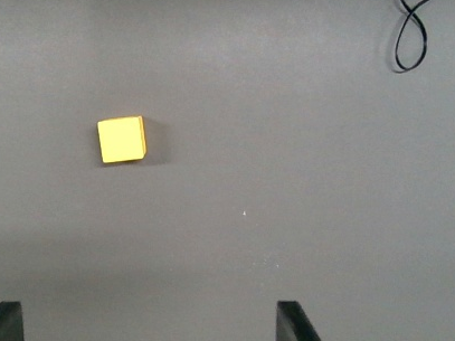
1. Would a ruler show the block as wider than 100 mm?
No
